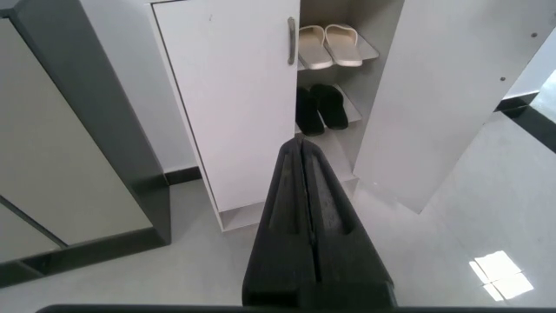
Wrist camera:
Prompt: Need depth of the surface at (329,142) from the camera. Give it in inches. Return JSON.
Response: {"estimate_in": 45.2}

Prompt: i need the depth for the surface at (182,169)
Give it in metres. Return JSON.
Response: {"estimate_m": 1.173}

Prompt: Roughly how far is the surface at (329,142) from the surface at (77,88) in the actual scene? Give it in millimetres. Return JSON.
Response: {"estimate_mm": 844}

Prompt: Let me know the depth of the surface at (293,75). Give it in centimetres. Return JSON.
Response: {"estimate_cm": 63.5}

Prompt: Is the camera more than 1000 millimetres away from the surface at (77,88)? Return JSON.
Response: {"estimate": false}

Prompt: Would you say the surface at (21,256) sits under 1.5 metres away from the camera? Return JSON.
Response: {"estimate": true}

